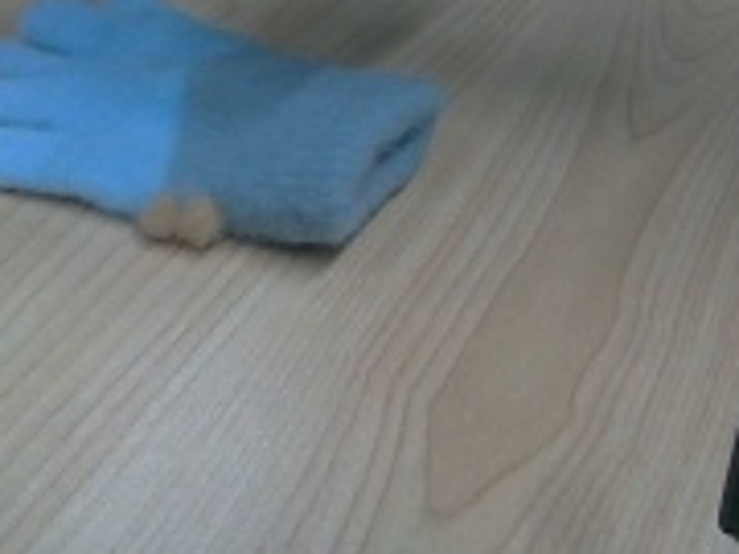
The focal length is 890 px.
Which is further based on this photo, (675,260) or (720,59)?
(720,59)

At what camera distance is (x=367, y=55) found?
265 mm

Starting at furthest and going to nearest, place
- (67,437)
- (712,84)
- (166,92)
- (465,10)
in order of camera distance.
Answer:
(465,10) > (712,84) > (166,92) > (67,437)

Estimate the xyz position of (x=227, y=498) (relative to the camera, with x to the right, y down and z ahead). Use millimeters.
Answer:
(-24, 37, 144)

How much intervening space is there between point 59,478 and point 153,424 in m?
0.02

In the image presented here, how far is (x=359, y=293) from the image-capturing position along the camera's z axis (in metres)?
0.19

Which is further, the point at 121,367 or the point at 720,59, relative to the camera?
the point at 720,59

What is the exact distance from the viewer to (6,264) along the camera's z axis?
0.608ft

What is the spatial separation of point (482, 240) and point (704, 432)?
0.06 meters

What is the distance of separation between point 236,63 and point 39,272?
0.258 ft

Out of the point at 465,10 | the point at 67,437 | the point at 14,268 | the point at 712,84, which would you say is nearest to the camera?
the point at 67,437

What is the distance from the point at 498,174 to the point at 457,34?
2.89 inches

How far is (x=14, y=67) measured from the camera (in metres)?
0.23

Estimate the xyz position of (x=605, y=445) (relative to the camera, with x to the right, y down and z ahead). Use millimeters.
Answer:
(40, 29, 160)

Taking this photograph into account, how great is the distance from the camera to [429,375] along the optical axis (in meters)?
0.17

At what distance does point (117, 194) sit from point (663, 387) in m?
0.12

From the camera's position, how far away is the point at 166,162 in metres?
0.20

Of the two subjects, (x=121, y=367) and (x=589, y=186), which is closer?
(x=121, y=367)

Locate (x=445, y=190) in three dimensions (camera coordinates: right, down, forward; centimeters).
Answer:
(1.7, -2.0, 21.6)

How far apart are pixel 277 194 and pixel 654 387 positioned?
0.08 metres

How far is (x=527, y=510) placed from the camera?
0.15 metres

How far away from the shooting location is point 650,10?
0.29 meters

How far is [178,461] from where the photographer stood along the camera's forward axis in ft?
0.49
